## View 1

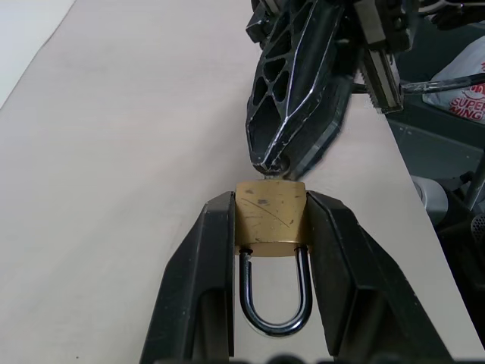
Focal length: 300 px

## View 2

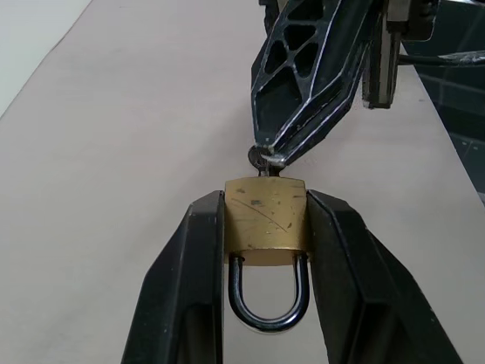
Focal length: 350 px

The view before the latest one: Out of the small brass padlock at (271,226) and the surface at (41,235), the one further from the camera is the surface at (41,235).
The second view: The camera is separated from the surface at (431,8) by 108 mm.
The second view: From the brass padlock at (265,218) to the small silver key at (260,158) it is 18 mm.
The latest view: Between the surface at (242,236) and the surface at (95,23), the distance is 415 mm.
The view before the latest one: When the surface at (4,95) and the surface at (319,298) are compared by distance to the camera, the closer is the surface at (319,298).
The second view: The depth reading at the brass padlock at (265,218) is 92 mm.
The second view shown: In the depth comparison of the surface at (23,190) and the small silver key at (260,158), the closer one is the small silver key at (260,158).
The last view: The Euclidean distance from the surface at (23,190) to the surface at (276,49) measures 229 mm.
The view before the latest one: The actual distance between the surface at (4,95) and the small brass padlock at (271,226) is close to 327 mm.
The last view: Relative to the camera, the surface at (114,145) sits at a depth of 275 mm.
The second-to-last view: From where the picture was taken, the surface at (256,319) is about 76 mm away.
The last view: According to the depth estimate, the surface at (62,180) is 251 mm from the camera.
